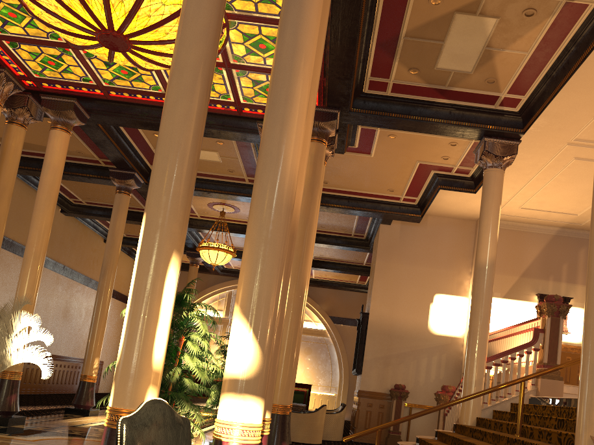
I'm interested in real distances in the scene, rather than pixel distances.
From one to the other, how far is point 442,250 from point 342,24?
29.2 ft

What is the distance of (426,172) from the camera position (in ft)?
41.3

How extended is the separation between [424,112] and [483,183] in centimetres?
165

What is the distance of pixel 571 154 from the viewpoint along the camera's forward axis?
11.0 metres

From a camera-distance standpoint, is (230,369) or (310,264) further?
(310,264)

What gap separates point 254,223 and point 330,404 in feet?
71.9

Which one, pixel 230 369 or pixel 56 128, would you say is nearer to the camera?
pixel 230 369

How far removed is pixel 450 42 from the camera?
8.25m

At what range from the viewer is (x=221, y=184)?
49.3 feet

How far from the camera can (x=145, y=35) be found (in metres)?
8.26

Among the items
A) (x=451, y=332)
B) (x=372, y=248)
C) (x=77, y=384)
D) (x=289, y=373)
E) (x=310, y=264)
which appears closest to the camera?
(x=289, y=373)

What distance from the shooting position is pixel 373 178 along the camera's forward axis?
43.8 ft

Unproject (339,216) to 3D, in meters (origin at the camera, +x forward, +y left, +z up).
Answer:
(16.47, -1.22, 0.17)

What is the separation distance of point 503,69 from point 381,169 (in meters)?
4.46

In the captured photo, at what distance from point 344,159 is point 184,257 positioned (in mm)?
14186

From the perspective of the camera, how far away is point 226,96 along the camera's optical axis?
10676 millimetres

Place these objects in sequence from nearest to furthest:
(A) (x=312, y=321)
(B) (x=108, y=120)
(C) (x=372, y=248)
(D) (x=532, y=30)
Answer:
(D) (x=532, y=30) → (B) (x=108, y=120) → (C) (x=372, y=248) → (A) (x=312, y=321)

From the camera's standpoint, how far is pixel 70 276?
20115mm

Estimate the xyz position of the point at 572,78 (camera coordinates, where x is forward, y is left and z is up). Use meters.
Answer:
(8.77, -4.16, 2.17)

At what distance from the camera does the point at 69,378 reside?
67.5 feet

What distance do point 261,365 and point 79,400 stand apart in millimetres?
10246

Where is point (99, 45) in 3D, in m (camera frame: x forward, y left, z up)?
(8.61, 2.79, 2.43)
